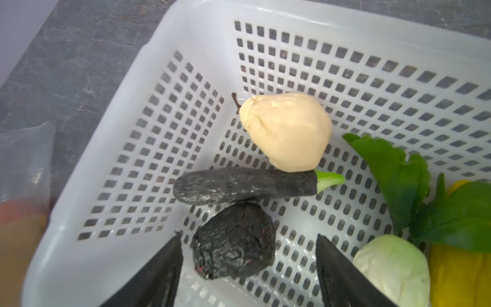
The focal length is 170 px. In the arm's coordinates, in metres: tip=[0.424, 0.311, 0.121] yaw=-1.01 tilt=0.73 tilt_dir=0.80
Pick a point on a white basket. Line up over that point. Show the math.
White basket: pixel (398, 78)
Where the gripper would land: (258, 227)
Offset right in the image: about 0.104 m
Offset up in the image: about 0.099 m
Image right, in the arm's axes = (cos(yaw), sin(yaw)) = (cos(-1.01), sin(-1.01)) = (0.532, -0.847)
Image up, in the arm's axes = (-sin(yaw), cos(yaw)) = (0.847, 0.532)
Move = offset right * image right + offset up * image up = 0.104 * (0.532, -0.847) + 0.099 * (0.847, 0.532) = (0.139, -0.035) m
New position = tip + move = (0.424, 0.311) + (0.139, -0.035) = (0.563, 0.276) m
Distance to move = sqrt(0.139^2 + (-0.035)^2) = 0.143 m
Already lined up (within 0.02 m)? 0.143 >= 0.02, so no
